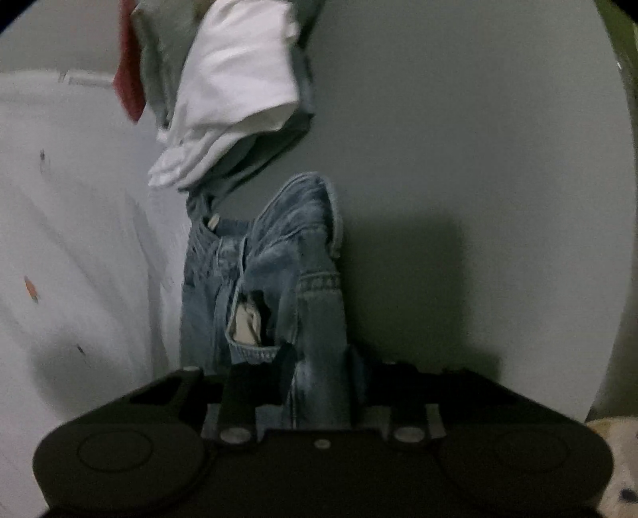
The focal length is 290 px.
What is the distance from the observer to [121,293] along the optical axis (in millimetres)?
579

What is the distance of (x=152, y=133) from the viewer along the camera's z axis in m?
0.545

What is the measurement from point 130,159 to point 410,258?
25.95 inches

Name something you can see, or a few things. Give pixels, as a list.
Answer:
- jeans [319,318]

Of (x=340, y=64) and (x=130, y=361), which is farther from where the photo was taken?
(x=130, y=361)

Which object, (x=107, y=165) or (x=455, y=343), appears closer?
(x=455, y=343)

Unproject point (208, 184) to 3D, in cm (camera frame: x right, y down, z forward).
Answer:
(-15.7, -11.5, 38.0)

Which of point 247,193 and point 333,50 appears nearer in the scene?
point 333,50

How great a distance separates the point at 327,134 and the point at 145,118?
0.571 meters

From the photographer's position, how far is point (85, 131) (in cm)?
44.4

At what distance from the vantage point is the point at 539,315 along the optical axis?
0.266ft

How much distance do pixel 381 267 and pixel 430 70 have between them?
0.107 m

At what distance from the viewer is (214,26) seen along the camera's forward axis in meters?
0.146

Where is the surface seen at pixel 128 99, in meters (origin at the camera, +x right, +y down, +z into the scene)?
(-0.225, -0.197, 0.252)

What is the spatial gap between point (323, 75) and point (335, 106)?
1.87 inches

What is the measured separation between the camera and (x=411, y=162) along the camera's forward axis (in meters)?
0.132

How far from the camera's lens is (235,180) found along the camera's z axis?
0.321 metres

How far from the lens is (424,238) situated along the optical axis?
12.5cm
